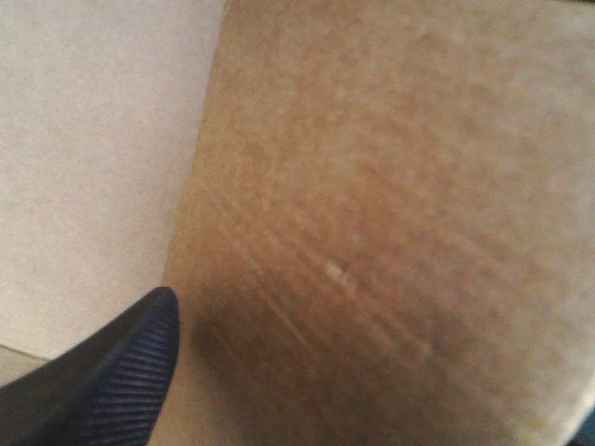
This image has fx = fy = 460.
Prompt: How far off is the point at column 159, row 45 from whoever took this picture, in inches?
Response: 6.8 in.

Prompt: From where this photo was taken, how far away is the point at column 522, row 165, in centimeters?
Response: 6.4 cm.

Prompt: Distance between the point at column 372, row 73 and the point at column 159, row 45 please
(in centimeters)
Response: 11.6 cm.

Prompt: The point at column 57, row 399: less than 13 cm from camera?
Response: Yep.

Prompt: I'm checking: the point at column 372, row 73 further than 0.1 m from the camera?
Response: Nope.

